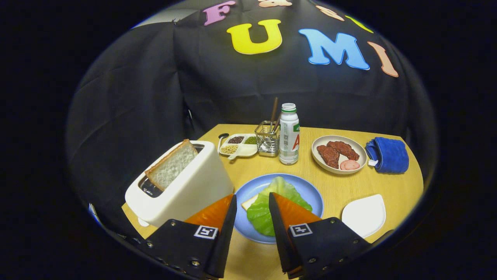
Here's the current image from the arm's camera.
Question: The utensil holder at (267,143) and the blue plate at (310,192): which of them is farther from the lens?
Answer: utensil holder

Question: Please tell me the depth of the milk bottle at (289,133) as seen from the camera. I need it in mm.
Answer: 334

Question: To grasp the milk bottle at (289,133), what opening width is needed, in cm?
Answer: 5.6

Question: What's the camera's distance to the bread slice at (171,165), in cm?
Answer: 18.4

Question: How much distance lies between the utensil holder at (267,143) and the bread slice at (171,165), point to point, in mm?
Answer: 316

